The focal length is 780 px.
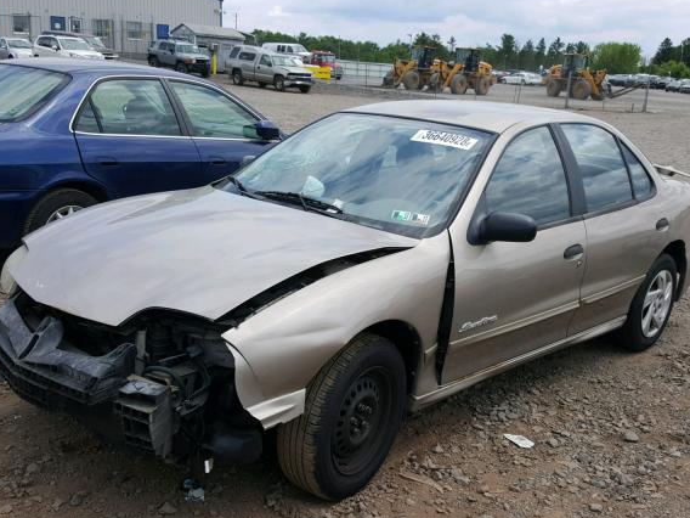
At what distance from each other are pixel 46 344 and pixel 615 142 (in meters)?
3.63

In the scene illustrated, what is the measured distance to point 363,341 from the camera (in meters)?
3.14

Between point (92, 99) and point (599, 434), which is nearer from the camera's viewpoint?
point (599, 434)

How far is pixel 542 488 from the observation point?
355cm

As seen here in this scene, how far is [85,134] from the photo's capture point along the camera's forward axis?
5.80 meters

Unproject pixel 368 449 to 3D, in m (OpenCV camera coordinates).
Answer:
(0.10, 0.82, 3.35)

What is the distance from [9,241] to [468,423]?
3.43 m

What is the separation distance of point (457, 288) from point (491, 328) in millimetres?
404

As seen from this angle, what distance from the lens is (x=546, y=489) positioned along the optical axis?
3.54 metres

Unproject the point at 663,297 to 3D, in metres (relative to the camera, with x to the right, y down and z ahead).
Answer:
(2.19, 0.26, 5.35)

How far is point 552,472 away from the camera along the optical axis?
3.70m

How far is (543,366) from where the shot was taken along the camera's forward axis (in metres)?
4.99

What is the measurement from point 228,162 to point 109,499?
3853 millimetres

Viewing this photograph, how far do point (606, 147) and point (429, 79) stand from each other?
3503cm

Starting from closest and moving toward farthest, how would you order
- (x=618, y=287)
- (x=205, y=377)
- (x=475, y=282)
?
1. (x=205, y=377)
2. (x=475, y=282)
3. (x=618, y=287)

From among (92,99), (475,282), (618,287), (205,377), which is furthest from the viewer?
(92,99)

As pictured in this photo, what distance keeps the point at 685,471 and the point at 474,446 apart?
3.38 ft

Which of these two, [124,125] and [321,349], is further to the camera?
[124,125]

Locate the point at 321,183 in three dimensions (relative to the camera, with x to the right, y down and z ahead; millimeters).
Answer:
(-121, -386, 3947)

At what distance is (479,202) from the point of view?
371 cm

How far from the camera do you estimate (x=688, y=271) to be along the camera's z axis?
18.0ft

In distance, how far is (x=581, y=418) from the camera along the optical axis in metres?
4.30
